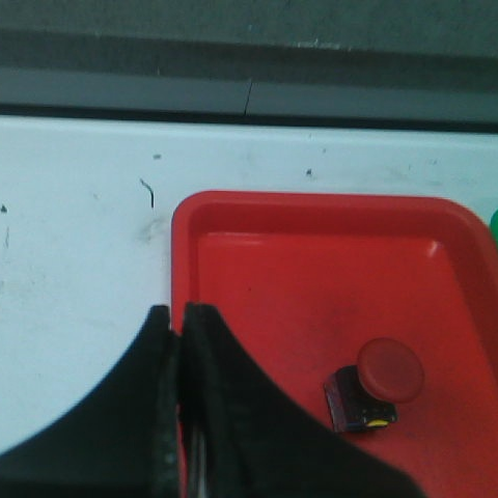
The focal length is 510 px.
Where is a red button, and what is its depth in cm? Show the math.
Location: (376, 382)
Edge pixels: (383, 400), (398, 341)
Apparent span = √((398 − 383)² + (400 − 341)²) = 61 px
True span ≈ 3.7 cm
Distance from the camera = focal length × true span ÷ apparent span = 510 × 3.7 ÷ 61 = 30.9 cm
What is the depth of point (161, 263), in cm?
41.8
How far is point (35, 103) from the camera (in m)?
0.51
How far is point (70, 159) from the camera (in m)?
0.48
